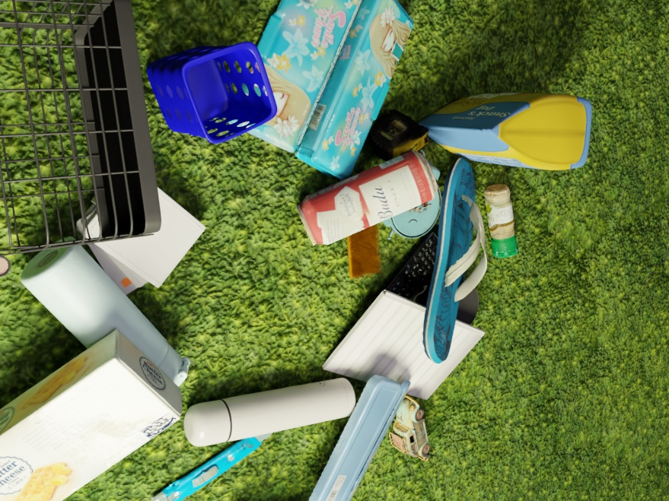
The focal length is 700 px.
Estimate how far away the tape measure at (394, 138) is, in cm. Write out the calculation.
Edge pixels: (367, 136), (427, 136)
True span across the view ≈ 7.8 cm
Span in the image = 427 − 367 = 60 px
Depth = focal length × true span / span in the image = 700 × 7.8 / 60 = 91.0 cm
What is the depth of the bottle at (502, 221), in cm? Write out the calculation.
Edge pixels: (496, 183), (505, 258)
True span across the view ≈ 11.4 cm
Span in the image = √((505 − 496)² + (258 − 183)²) = 76 px
Depth = focal length × true span / span in the image = 700 × 11.4 / 76 = 105.0 cm
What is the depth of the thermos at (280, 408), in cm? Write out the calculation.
Edge pixels: (184, 428), (355, 396)
True span across the view ≈ 22.2 cm
Span in the image = √((355 − 184)² + (428 − 396)²) = 174 px
Depth = focal length × true span / span in the image = 700 × 22.2 / 174 = 89.3 cm
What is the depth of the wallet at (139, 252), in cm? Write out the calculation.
Edge pixels: (110, 277), (189, 213)
True span across the view ≈ 11.0 cm
Span in the image = √((189 − 110)² + (277 − 213)²) = 102 px
Depth = focal length × true span / span in the image = 700 × 11.0 / 102 = 75.5 cm
